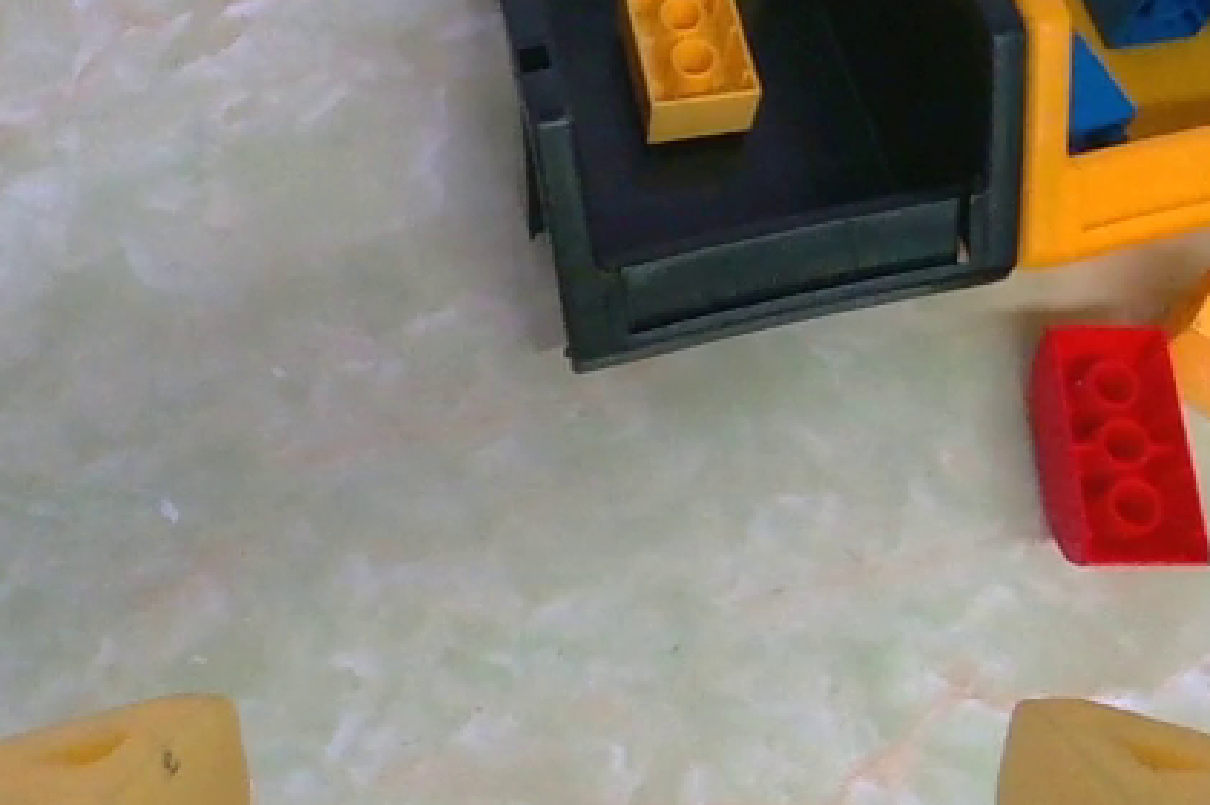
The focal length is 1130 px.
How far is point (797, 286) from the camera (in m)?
0.288
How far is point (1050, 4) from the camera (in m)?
0.268
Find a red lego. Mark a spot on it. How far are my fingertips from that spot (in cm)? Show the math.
Where the fingertips would meet: pixel (622, 683), depth ≈ 9.5 cm
Red lego: pixel (1119, 441), depth ≈ 29.2 cm
Forward = object depth − fingertip depth = 29.2 − 9.5 = 19.7 cm
Right of the fingertips ≈ 13.1 cm
Down from the fingertips ≈ -0.1 cm
Total distance = √(forward² + right² + down²) = √(19.7² + 13.1² + (-0.1)²) = 23.7 cm
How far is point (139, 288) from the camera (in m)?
0.315
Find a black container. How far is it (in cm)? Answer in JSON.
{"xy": [768, 260], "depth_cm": 28.3}
